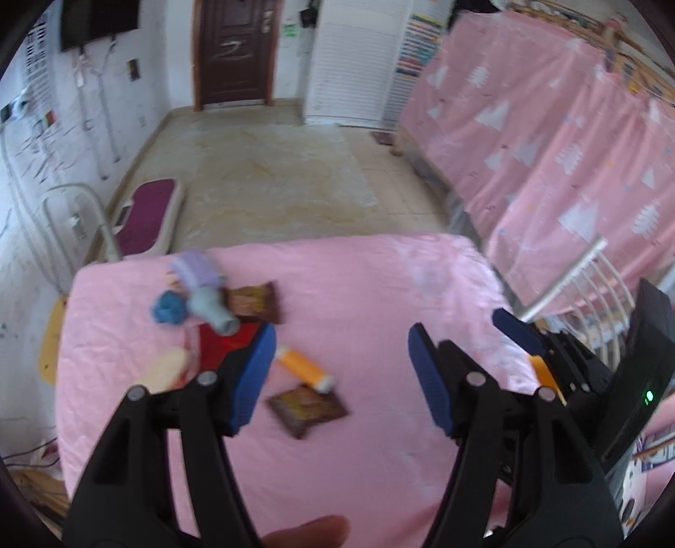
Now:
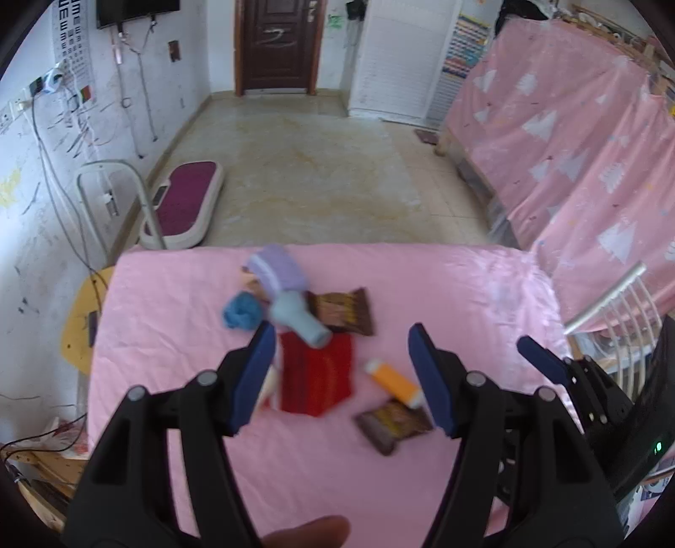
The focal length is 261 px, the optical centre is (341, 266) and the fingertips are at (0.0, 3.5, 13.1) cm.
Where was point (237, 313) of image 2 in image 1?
[162, 309]
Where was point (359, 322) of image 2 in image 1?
[266, 311]
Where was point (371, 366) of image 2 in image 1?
[279, 352]
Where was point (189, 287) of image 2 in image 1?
[130, 291]
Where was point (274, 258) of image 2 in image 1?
[193, 259]
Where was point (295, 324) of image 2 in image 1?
[208, 315]
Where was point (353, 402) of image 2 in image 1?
[265, 387]
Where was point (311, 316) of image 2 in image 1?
[223, 308]
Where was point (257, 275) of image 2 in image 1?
[177, 274]
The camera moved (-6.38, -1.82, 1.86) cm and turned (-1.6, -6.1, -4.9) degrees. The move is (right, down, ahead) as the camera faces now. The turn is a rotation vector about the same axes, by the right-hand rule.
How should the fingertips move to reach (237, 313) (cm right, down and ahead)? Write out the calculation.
Match in image 1: (162, 309)
Lens distortion: too large to triangulate
Estimated depth ≈ 20.1 cm
Right of the camera ≈ -8.6 cm
Down from the camera ≈ 3.9 cm
From the fingertips = (right, down, depth) - fingertips = (-8.6, 3.9, 20.1) - (0.0, 3.5, 13.1) = (-8.6, 0.4, 7.0) cm
Would closing now pinch that exact spot? no
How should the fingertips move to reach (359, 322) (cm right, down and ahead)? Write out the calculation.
Match in image 1: (266, 311)
Lens distortion: small
Without the rotation = (266, 311) rotated by (1.6, 6.1, 4.9) degrees = (292, 297)
Disparity in x = 292 - 359 = -67 px
Pixels from centre = 292 - 341 = -49 px
Depth = (focal length * move right - pixels from centre * move ahead) / disparity = (261 * (-6.38) - (-49) * 1.86) / (-67) = (-1665.18 - (-91.14)) / (-67) = -1574.04 / (-67) = 23.5 cm
Right of the camera = (x - centre x) * depth / focal length = (359 - 341) * 23.5 / 261 = 1.6 cm
Down from the camera = (y - centre y) * depth / focal length = (322 - 266) * 23.5 / 261 = 5.0 cm
From the fingertips = (right, down, depth) - fingertips = (1.6, 5.0, 23.5) - (0.0, 3.5, 13.1) = (1.6, 1.5, 10.4) cm
Would closing now pinch that exact spot? no
